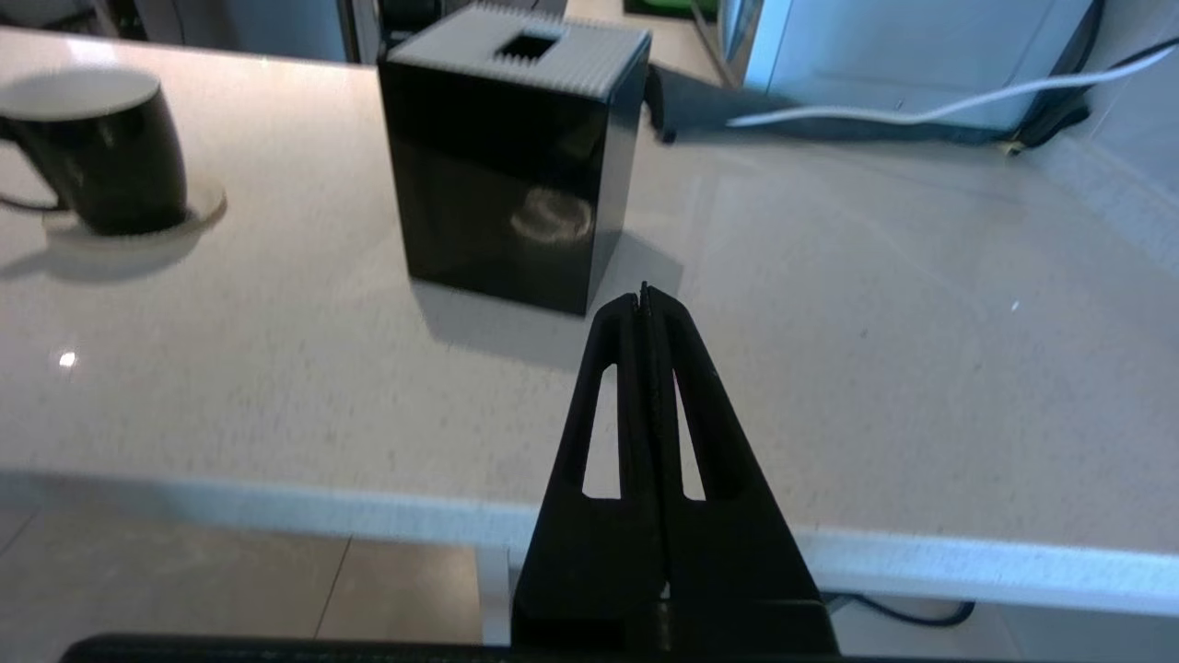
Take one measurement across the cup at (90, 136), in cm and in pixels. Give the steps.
Actual span ≈ 11.6 cm
Edges: (81, 66), (103, 235)
Span in pixels = √((103 - 81)² + (235 - 66)²) = 170 px
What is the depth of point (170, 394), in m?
0.315
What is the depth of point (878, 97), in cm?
67.7
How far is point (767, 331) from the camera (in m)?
0.400
